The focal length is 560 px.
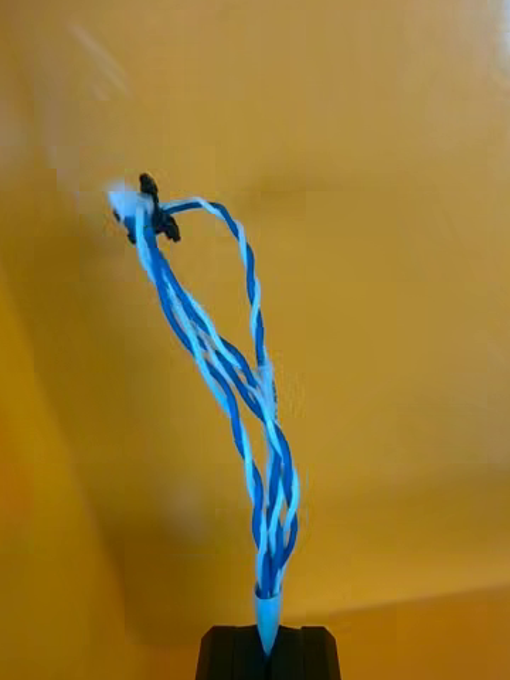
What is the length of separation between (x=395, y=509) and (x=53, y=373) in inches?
4.49

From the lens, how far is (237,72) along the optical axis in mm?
139

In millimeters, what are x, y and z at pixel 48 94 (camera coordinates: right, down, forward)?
(-51, -61, 144)

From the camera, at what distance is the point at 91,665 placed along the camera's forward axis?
16.3 centimetres

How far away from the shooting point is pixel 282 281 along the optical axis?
154 millimetres

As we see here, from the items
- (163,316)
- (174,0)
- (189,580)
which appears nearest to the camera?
(174,0)

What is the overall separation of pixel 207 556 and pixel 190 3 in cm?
16.0

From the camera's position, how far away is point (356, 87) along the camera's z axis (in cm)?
13.9

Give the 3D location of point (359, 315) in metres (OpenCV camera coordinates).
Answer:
(0.029, -0.007, 0.156)

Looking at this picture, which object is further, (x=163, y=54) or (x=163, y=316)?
(x=163, y=316)

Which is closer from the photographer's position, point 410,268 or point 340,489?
point 410,268

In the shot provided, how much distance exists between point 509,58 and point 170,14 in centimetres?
8.1

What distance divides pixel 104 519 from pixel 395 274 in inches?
4.74

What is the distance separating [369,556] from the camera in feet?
0.593

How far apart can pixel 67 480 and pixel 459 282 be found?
0.131 m

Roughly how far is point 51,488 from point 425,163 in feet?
0.454

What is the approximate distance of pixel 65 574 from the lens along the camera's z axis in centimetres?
16.1

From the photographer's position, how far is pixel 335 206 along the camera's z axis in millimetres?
147

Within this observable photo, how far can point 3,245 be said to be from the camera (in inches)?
6.15

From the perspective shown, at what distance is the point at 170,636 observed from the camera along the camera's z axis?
0.196 meters

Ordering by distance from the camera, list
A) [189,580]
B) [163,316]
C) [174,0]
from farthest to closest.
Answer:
1. [189,580]
2. [163,316]
3. [174,0]

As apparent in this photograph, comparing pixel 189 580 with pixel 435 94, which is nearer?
pixel 435 94

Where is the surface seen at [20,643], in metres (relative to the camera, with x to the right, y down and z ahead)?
(-0.059, 0.076, 0.136)
